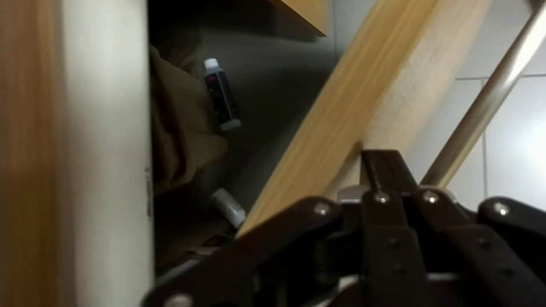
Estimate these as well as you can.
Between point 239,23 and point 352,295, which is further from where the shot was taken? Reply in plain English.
It's point 239,23.
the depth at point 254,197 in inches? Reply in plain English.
Looks like 40.6 in.
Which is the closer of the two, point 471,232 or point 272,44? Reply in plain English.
I'd say point 471,232.
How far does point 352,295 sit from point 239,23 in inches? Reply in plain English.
Roughly 39.2 in in a straight line.
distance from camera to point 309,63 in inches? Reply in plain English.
About 38.1 in from the camera.
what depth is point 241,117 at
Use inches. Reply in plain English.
Around 40.7 in.
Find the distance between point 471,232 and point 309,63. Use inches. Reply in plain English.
My estimate is 35.3 in.
